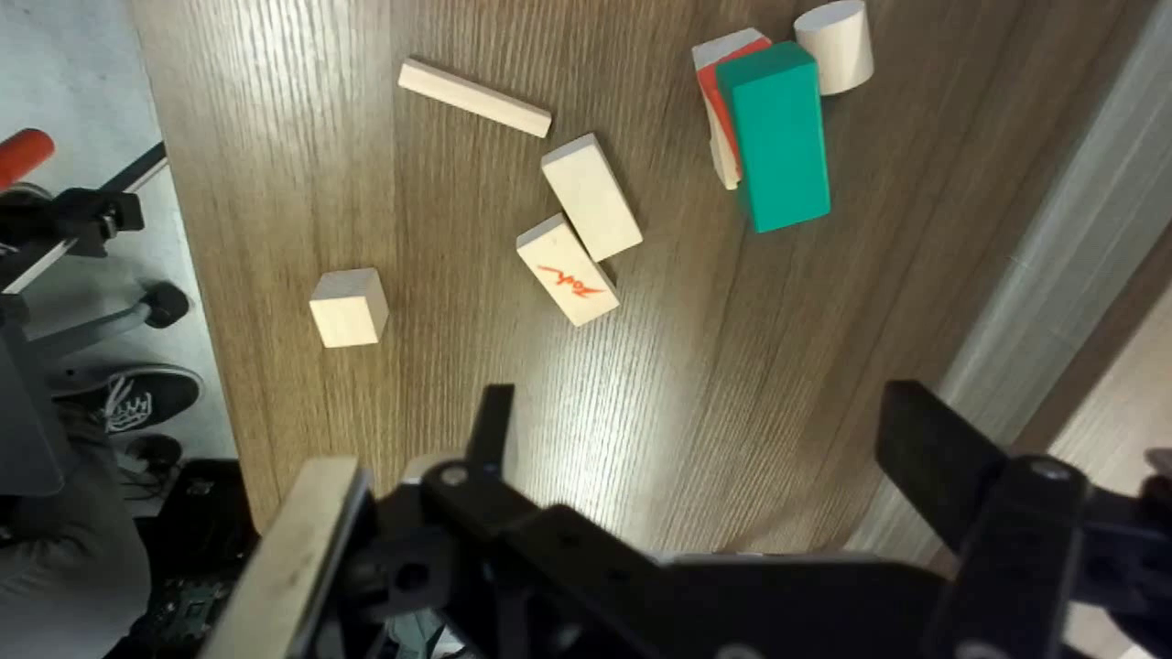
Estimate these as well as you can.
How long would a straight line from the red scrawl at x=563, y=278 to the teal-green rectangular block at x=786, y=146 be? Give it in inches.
distance from the red scrawl at x=563, y=278 to the teal-green rectangular block at x=786, y=146 is roughly 5.9 in

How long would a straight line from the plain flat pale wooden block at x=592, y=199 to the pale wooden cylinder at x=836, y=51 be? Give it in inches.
distance from the plain flat pale wooden block at x=592, y=199 to the pale wooden cylinder at x=836, y=51 is roughly 5.0 in

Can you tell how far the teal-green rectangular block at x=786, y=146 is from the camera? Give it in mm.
Seen from the camera, the teal-green rectangular block at x=786, y=146 lies at a depth of 246 mm.

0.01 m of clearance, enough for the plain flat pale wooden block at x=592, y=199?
no

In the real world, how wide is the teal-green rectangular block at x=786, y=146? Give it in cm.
Side to side, the width of the teal-green rectangular block at x=786, y=146 is about 3.1 cm.

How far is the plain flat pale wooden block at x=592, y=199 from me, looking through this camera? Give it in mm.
The depth of the plain flat pale wooden block at x=592, y=199 is 336 mm.

